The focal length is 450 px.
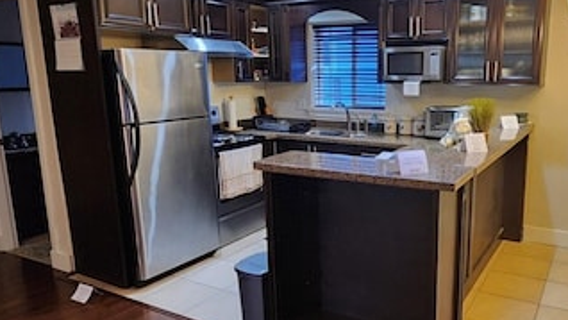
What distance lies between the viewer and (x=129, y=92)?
3261 mm

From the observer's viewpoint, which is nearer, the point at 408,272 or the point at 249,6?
the point at 408,272

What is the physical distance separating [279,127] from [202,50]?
1.37 m

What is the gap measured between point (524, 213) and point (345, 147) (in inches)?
69.1

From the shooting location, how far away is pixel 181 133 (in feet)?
11.8

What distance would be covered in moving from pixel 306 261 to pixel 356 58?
268 centimetres

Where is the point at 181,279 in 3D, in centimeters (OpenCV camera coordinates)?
(-74, 91, 364)

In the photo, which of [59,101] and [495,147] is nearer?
[495,147]

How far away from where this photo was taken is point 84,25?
3252mm

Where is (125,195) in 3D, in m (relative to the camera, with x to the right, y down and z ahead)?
(-1.06, 0.25, 3.43)

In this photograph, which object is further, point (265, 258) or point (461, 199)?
point (265, 258)

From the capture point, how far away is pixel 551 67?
353 cm

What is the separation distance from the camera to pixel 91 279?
3.77 meters

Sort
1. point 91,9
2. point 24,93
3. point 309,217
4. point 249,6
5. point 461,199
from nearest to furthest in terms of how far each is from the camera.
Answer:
point 461,199, point 309,217, point 91,9, point 249,6, point 24,93

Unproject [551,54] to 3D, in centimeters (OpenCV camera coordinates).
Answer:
(226, -89, 352)

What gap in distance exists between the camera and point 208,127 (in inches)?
149

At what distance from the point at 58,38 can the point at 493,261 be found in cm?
366

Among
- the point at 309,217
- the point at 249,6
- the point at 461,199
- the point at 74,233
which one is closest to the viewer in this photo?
the point at 461,199

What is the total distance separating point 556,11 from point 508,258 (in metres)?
2.10

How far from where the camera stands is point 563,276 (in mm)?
3162

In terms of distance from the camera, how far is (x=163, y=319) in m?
3.09

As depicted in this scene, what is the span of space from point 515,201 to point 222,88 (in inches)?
122

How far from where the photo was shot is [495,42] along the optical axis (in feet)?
11.7
